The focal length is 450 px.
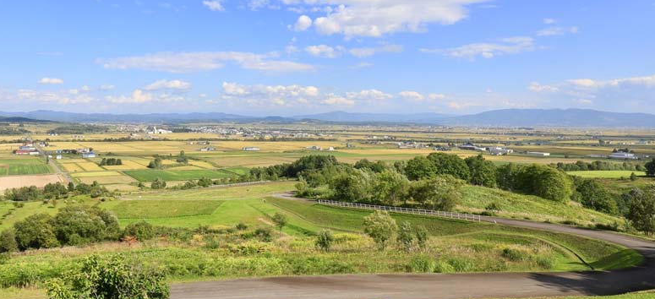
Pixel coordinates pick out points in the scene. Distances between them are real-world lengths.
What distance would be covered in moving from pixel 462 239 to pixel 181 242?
28.1 meters

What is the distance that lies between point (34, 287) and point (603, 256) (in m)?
42.5

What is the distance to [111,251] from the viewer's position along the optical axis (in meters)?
34.1

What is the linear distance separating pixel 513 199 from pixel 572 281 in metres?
48.4

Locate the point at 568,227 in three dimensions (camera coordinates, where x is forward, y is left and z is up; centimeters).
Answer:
(5336, -2391, -784)

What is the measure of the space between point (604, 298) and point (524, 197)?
196ft

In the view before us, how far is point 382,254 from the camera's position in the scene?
35130 millimetres

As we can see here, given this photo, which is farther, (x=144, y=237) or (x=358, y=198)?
(x=358, y=198)

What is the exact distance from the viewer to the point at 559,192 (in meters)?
86.2

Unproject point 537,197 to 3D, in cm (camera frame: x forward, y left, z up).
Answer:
(8609, -3419, -775)

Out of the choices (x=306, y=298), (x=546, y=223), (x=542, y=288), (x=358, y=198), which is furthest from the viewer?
(x=358, y=198)

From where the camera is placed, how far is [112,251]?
34.1 meters

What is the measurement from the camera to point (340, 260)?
32366mm

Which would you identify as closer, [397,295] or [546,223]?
[397,295]

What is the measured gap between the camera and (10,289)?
75.6 ft

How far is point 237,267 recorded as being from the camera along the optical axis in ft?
97.2

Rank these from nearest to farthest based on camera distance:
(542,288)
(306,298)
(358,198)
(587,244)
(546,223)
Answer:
(306,298)
(542,288)
(587,244)
(546,223)
(358,198)

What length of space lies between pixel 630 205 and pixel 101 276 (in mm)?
69762

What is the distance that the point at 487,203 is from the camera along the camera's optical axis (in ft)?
240

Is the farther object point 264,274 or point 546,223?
point 546,223

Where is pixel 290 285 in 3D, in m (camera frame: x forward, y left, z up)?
(26.36, 2.39, -7.69)

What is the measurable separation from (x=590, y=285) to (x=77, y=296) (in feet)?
92.3

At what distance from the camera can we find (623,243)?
44.9 meters
